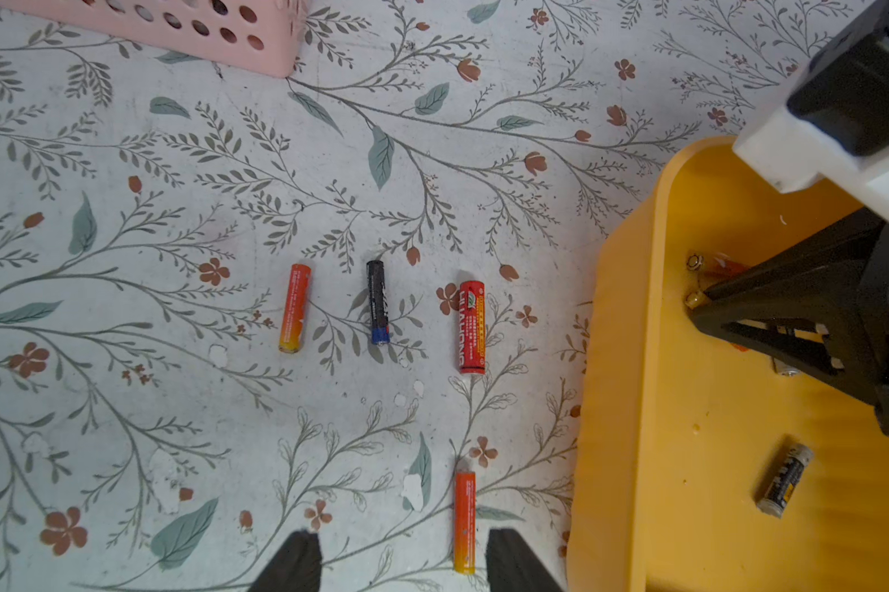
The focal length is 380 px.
Quick check: the orange battery at pixel (465, 522) or the black battery at pixel (784, 480), which is closer to the claw?

The nearer one: the orange battery.

